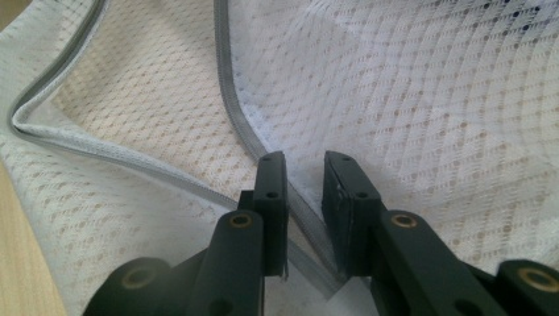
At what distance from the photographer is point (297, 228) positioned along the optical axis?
106mm

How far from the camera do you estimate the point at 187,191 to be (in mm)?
130

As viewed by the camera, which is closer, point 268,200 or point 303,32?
point 268,200

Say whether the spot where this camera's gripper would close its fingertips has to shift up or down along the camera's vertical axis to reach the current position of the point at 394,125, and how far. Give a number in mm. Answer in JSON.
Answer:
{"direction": "up", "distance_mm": 21}

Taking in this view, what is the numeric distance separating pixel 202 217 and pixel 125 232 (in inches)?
1.17

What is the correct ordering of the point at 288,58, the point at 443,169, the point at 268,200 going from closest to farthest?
the point at 268,200, the point at 443,169, the point at 288,58

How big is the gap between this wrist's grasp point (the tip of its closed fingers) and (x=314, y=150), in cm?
3.3

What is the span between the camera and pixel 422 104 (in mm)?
134

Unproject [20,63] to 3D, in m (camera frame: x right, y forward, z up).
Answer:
(-0.173, 0.191, 0.063)

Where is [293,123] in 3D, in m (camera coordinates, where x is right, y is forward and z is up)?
(0.008, 0.159, 0.019)

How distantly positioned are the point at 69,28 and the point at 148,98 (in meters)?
0.09

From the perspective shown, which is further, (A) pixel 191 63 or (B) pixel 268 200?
(A) pixel 191 63

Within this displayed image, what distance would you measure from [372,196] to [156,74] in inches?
6.58

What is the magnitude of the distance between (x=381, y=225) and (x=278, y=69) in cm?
12.8

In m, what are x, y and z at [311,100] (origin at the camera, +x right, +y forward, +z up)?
(0.018, 0.162, 0.032)

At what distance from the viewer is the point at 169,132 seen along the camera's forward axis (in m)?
0.17

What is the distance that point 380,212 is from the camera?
2.94 inches

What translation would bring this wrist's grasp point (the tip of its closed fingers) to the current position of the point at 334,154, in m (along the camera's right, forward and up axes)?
(0.011, -0.010, 0.008)

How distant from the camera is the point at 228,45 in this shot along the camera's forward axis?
182mm

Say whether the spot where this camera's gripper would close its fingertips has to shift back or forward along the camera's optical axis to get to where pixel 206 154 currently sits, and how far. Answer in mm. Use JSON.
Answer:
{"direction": "forward", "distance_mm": 40}

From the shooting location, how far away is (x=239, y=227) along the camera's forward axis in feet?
0.22

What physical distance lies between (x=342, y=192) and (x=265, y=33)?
13.4cm

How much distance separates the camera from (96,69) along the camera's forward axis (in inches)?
7.71

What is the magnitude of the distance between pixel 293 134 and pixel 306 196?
4.4cm

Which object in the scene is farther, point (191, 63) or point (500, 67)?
point (191, 63)

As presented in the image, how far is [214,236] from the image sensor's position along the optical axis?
6.5 centimetres

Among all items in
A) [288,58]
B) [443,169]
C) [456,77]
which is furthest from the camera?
[288,58]
